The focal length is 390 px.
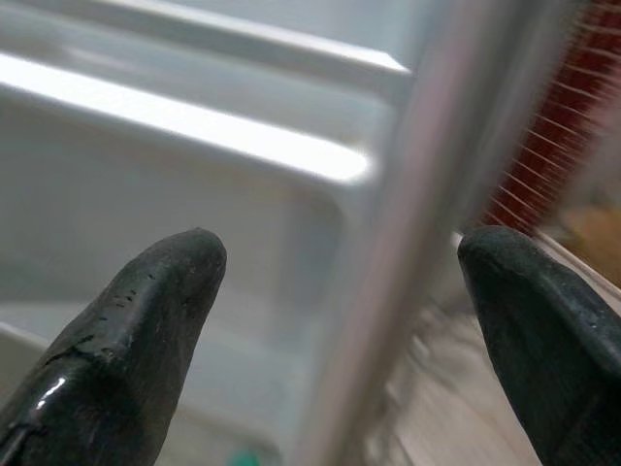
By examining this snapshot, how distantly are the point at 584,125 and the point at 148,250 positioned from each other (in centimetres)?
109.2

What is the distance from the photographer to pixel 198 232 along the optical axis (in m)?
0.09

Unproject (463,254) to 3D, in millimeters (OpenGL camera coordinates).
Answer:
(38, -7, -96)

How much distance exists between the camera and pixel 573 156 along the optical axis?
915 millimetres

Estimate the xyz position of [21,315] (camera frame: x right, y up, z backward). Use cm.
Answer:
(-24.6, -7.4, -32.7)

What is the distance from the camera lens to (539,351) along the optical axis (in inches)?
2.76

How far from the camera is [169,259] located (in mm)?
76

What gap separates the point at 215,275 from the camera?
0.313 ft

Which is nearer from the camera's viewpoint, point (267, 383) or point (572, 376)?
point (572, 376)

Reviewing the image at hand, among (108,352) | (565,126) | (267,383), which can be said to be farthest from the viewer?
(565,126)

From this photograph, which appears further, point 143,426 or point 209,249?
point 209,249

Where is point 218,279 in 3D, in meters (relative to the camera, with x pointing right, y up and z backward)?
(-0.023, -0.013, -0.099)

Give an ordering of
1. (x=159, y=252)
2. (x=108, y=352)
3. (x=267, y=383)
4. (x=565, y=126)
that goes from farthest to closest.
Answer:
1. (x=565, y=126)
2. (x=267, y=383)
3. (x=159, y=252)
4. (x=108, y=352)

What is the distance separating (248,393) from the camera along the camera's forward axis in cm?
29.9

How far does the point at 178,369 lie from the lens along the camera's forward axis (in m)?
0.08

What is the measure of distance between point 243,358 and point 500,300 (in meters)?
0.28

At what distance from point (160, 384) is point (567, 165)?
1085mm

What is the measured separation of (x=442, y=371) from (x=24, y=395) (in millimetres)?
995

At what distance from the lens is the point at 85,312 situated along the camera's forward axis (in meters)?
0.06

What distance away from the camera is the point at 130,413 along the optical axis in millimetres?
61

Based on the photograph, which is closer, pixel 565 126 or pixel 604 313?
pixel 604 313
